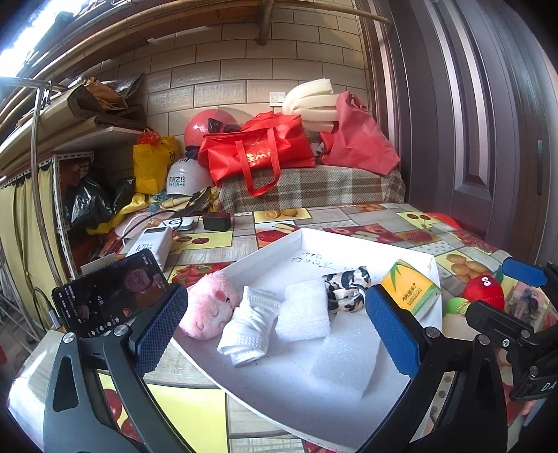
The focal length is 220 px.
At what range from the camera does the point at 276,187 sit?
0.757 meters

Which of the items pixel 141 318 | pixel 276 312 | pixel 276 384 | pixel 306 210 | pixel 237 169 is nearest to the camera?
pixel 141 318

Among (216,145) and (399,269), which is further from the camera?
(216,145)

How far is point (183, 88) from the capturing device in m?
0.872

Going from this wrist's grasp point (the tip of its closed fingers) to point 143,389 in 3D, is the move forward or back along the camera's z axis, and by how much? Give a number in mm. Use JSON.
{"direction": "back", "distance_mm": 92}

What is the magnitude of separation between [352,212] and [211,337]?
1.774ft

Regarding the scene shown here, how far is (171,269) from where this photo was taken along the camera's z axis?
0.341 metres

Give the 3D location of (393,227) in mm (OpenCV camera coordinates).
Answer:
(301, -1, 496)

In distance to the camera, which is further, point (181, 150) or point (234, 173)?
point (181, 150)

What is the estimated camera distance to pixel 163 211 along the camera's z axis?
727mm

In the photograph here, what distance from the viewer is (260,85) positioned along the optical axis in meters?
0.919

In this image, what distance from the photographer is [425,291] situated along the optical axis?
18.3 centimetres

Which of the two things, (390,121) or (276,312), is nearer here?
(276,312)

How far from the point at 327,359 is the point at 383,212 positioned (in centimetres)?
55.0

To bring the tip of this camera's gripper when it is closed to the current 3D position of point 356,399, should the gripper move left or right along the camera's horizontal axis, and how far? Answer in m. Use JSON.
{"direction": "right", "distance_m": 0.065}

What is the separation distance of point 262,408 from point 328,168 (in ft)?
2.509

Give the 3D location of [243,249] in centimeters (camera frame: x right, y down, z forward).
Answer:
(-6.4, 4.2, 41.6)

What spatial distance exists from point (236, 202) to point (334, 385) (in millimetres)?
701

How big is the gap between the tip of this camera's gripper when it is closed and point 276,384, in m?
0.099

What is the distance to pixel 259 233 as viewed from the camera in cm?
49.1

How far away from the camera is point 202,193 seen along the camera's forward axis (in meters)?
0.820

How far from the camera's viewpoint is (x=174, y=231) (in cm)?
51.6

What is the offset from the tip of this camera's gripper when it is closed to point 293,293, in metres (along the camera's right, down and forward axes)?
(0.020, 0.040, 0.106)

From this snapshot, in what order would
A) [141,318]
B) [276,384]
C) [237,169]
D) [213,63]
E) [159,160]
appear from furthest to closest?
[213,63] → [159,160] → [237,169] → [276,384] → [141,318]

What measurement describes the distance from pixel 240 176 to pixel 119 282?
0.581m

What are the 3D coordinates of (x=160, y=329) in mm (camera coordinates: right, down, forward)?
(-49, 43, 74)

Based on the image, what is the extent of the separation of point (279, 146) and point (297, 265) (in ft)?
1.577
